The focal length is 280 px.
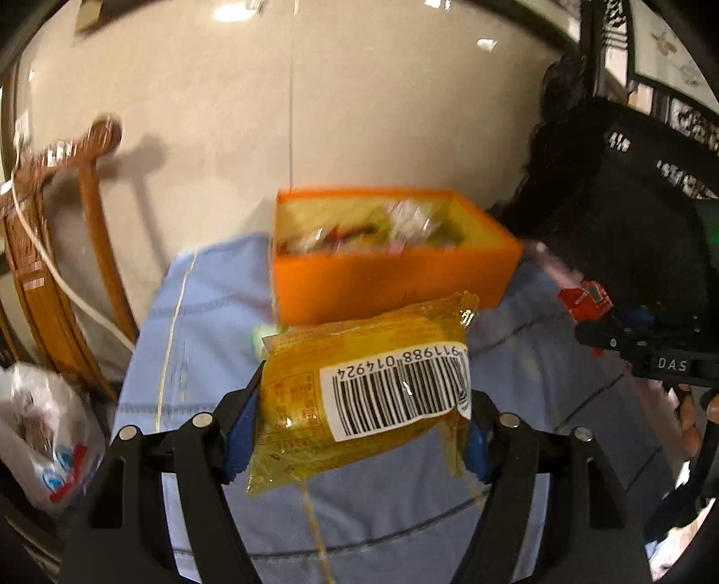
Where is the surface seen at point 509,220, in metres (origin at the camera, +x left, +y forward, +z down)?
(-0.313, 0.493, -0.156)

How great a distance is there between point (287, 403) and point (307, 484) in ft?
0.591

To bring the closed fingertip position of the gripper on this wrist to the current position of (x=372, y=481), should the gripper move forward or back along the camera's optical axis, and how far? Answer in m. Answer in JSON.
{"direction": "forward", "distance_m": 0.084}

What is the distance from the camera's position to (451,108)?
1.329ft

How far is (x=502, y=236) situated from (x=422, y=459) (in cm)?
32.5

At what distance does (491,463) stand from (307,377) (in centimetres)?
6.7

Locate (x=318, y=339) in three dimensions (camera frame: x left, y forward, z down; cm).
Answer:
(1.4, 10.6, 1.6)

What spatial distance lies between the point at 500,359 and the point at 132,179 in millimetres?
676

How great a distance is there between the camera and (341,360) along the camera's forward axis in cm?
9.5

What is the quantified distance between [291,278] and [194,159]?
31.6cm

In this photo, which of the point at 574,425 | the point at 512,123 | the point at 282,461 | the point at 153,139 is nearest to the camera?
the point at 282,461

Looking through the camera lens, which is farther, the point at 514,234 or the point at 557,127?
the point at 514,234

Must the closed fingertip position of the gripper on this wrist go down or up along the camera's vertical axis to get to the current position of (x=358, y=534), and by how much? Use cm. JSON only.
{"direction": "down", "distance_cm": 17.0}

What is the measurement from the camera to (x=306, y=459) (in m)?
0.090

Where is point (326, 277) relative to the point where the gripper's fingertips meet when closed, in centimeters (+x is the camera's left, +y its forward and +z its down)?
(3.1, 16.2, -5.5)

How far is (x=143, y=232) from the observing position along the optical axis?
0.425 meters

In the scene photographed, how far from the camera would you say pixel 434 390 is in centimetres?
8.7

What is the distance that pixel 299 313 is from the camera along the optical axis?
31.9 centimetres

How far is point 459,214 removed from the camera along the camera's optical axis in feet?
1.569

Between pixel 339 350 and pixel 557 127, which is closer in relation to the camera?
pixel 339 350

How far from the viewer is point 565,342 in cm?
35.4

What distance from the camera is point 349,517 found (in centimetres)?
18.6

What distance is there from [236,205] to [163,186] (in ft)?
0.498

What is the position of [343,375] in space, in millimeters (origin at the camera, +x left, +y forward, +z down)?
(4, 91, 26)

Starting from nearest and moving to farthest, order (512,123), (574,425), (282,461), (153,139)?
(282,461), (574,425), (153,139), (512,123)

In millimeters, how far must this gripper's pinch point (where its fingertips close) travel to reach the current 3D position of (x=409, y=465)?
166

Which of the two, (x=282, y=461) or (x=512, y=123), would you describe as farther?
(x=512, y=123)
